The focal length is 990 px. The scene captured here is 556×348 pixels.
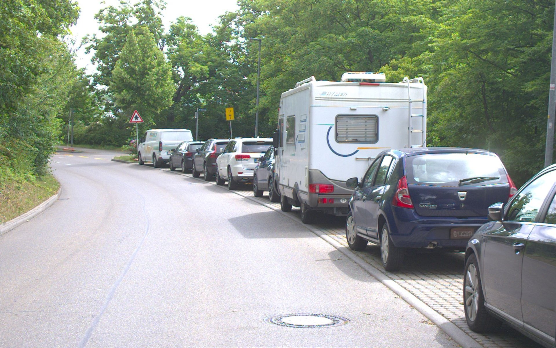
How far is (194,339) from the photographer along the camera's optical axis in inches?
320

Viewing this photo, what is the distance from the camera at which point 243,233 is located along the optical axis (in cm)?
1843

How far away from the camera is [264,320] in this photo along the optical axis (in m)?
9.08

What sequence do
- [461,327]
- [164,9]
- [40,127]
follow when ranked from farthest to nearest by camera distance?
1. [164,9]
2. [40,127]
3. [461,327]

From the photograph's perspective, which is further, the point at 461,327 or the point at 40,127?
the point at 40,127

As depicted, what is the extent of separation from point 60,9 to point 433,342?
17.2 m

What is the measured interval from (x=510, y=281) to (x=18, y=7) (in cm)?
1357

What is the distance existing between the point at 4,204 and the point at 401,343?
15.6 meters

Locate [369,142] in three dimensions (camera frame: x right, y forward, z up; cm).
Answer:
(172, 1836, 52)

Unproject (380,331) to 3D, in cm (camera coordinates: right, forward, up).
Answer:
(89, 849, -136)

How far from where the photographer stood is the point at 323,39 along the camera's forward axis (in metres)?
46.8

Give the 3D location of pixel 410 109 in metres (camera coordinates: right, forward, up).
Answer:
(2.46, 18.23, 1.12)

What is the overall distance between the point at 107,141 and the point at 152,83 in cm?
1921

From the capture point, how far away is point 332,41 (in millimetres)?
47451

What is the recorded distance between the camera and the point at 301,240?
17.1 metres

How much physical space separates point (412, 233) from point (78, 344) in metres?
5.07

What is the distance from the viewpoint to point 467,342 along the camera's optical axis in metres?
7.93

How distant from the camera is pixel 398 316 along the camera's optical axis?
9.20 metres

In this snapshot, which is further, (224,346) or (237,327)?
(237,327)

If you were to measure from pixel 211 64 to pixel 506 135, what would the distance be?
5263 centimetres

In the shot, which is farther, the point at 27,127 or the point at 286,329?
the point at 27,127

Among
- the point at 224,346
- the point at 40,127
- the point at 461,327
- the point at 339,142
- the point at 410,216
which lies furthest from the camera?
the point at 40,127

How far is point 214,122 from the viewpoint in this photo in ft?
258
